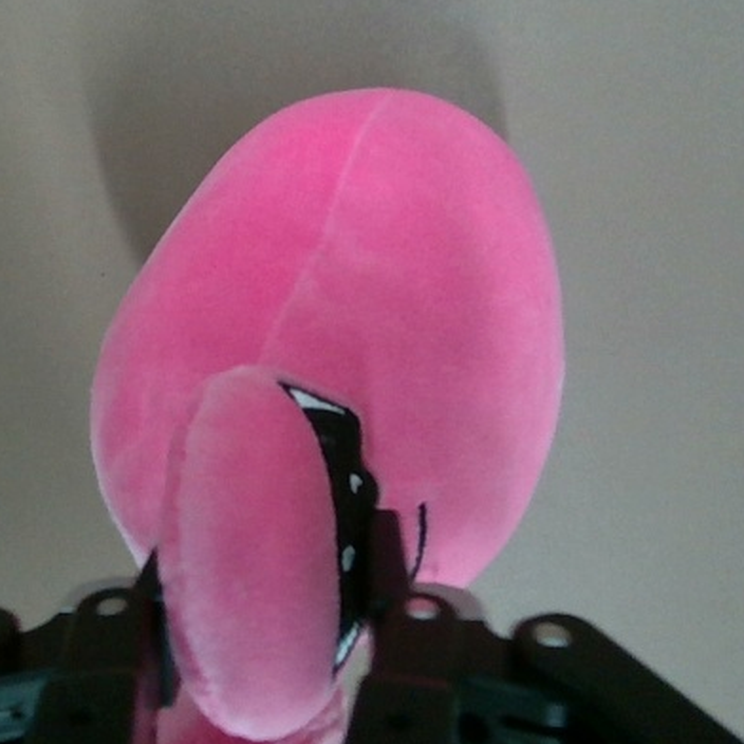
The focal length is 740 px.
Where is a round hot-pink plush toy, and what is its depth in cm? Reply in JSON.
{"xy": [352, 285], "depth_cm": 17.1}
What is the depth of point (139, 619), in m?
0.12
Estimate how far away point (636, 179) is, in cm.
27.6
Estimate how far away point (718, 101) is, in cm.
26.2
